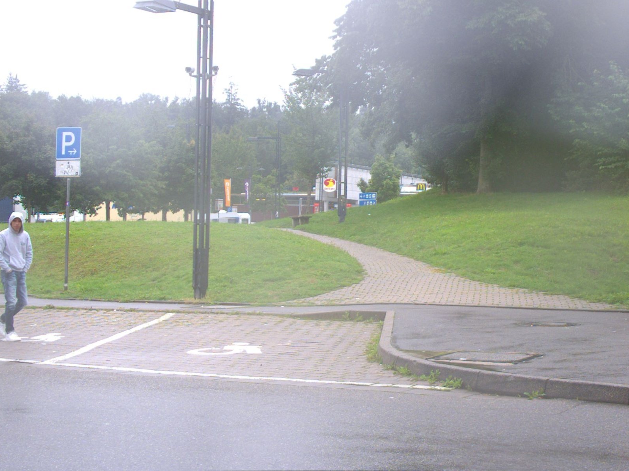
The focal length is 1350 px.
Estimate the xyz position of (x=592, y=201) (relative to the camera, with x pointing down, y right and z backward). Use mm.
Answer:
(-1010, 8177, -39592)

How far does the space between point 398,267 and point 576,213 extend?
29.4 feet

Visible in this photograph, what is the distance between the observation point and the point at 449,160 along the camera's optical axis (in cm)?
5369

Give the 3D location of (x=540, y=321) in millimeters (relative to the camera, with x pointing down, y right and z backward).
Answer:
(1110, 2922, -17417)

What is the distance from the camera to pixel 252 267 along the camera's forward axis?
26.0 meters

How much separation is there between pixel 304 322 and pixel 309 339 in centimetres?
204

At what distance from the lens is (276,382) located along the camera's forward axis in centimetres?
1293

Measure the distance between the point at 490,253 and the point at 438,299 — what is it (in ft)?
24.6

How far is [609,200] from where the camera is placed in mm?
38849

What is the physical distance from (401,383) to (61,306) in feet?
35.7

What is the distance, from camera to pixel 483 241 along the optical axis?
30.8 m

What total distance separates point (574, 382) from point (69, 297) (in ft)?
48.4

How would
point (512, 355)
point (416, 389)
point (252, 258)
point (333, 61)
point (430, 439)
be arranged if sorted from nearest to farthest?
point (430, 439) → point (416, 389) → point (512, 355) → point (252, 258) → point (333, 61)

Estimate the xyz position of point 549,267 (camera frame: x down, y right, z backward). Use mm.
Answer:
(621, 4645, -26608)

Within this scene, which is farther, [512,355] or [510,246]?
[510,246]

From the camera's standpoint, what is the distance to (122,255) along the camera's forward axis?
28.6m

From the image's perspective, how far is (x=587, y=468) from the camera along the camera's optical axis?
26.5 feet

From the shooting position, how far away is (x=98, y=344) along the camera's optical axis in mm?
16856

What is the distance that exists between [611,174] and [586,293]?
20.6 m

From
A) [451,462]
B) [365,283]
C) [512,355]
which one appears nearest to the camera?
[451,462]

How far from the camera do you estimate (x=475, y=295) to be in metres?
21.8

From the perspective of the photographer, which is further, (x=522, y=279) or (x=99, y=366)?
(x=522, y=279)

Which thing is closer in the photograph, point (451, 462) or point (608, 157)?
point (451, 462)
